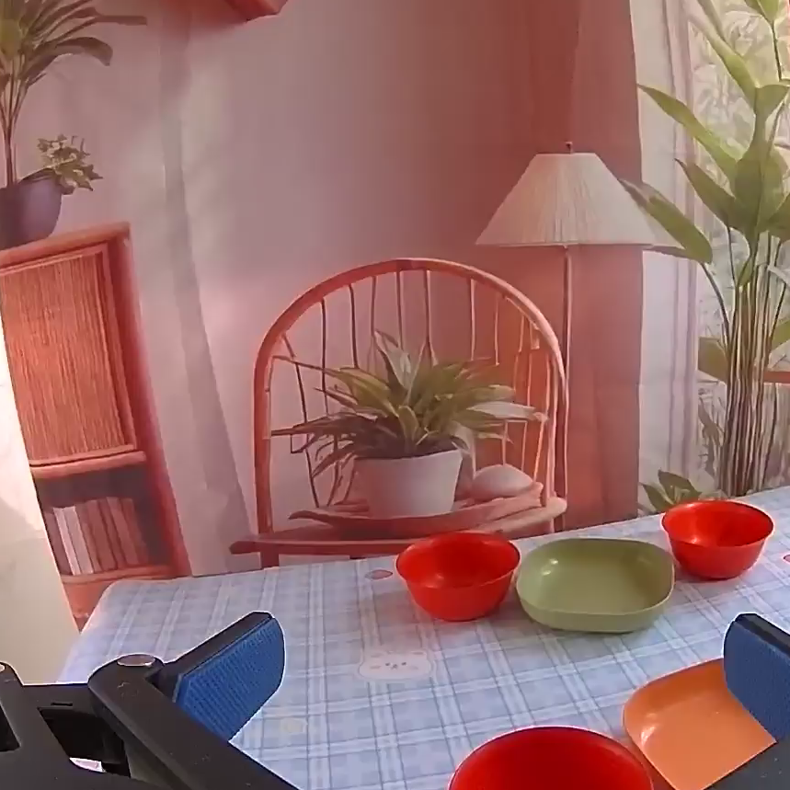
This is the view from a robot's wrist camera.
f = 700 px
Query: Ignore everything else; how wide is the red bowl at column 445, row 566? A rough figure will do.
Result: 101 mm
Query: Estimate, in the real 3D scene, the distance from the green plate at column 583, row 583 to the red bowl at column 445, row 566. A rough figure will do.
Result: 130 mm
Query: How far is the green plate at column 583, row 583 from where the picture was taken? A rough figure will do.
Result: 636 mm
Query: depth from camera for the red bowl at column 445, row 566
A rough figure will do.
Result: 647 mm
